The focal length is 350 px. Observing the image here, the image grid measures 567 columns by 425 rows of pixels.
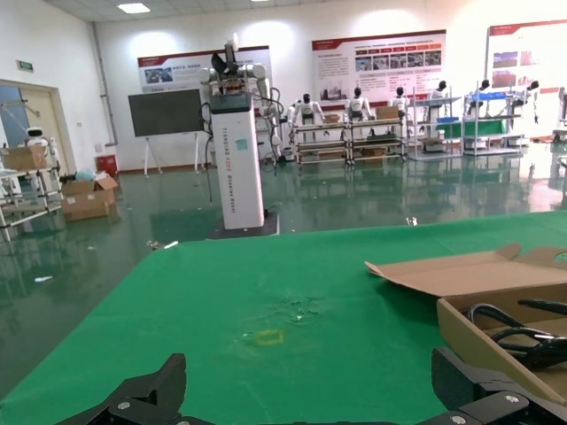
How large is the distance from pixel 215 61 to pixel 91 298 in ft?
6.559

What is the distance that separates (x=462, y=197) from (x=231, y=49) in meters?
2.775

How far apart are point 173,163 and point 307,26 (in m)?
3.632

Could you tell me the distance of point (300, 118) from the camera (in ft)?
19.742

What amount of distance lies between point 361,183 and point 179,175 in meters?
3.247

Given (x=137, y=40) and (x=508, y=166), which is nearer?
(x=508, y=166)

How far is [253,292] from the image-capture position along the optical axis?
2.151ft

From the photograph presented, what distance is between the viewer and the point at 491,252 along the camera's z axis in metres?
0.719

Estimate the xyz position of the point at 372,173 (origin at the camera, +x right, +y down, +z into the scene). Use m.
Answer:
(1.330, -0.549, 5.059)

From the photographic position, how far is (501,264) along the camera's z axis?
66.8cm

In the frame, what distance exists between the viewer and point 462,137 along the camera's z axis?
5617 mm

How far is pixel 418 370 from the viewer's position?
1.406ft

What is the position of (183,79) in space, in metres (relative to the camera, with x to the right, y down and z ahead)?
(-1.837, -2.487, 6.539)

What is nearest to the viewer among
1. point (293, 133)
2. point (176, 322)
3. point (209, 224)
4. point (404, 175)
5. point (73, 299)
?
point (176, 322)

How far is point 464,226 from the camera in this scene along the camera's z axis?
89.5 cm

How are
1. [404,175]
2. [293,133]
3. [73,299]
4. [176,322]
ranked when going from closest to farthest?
1. [176,322]
2. [73,299]
3. [404,175]
4. [293,133]

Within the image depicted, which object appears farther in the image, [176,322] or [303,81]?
[303,81]

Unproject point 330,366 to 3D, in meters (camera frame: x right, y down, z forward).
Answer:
(0.065, 0.202, 0.450)

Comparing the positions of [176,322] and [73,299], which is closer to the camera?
[176,322]

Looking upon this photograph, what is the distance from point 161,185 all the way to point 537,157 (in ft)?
19.176

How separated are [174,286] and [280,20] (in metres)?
6.710

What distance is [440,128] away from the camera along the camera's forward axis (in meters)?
5.854

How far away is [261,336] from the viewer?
0.524 m
